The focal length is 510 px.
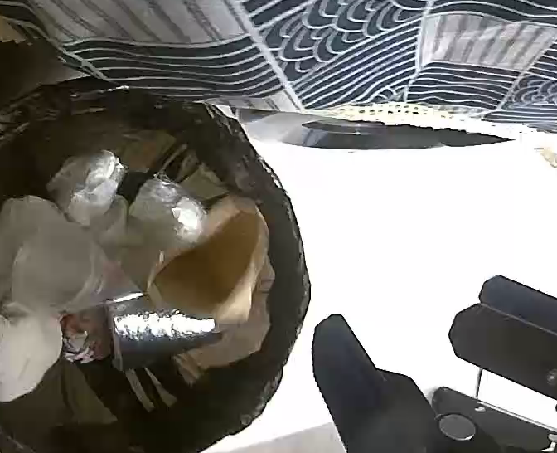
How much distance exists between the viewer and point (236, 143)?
0.329 m

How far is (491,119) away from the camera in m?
0.393

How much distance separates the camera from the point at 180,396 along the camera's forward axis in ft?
1.173

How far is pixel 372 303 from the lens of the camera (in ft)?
3.833

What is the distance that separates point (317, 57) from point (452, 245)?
1191 mm

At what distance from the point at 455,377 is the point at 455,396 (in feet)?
0.309

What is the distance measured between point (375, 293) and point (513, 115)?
0.824 m

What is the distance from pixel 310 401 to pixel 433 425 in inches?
41.42

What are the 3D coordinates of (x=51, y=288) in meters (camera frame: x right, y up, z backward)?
(-0.146, -0.042, -0.309)

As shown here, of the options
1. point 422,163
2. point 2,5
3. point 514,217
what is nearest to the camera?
point 2,5

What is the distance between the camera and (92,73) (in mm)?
191

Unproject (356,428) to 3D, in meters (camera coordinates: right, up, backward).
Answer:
(0.017, -0.040, -0.097)

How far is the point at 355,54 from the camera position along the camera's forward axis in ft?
0.759

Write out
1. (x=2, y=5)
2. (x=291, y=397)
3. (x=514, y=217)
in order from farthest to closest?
1. (x=514, y=217)
2. (x=291, y=397)
3. (x=2, y=5)

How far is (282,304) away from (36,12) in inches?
10.61

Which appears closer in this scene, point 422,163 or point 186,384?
point 186,384

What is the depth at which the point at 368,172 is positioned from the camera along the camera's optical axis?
3.669 feet

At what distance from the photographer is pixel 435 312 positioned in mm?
1301

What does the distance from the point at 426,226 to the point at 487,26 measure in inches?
41.60

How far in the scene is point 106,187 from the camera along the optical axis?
334 millimetres

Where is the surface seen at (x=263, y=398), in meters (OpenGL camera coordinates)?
(-0.006, -0.117, -0.338)

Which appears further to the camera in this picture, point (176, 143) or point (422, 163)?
point (422, 163)

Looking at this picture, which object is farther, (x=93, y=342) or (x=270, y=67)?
(x=93, y=342)
